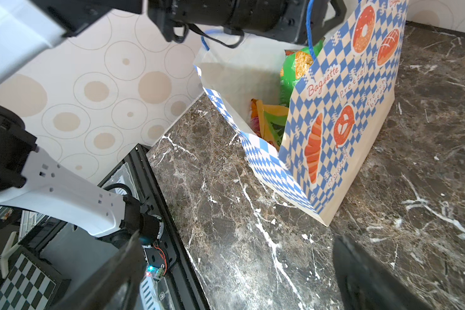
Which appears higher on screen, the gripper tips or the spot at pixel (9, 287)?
the gripper tips
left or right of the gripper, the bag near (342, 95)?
right
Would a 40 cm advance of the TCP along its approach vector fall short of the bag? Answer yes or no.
no
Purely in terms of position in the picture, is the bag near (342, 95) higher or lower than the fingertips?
higher
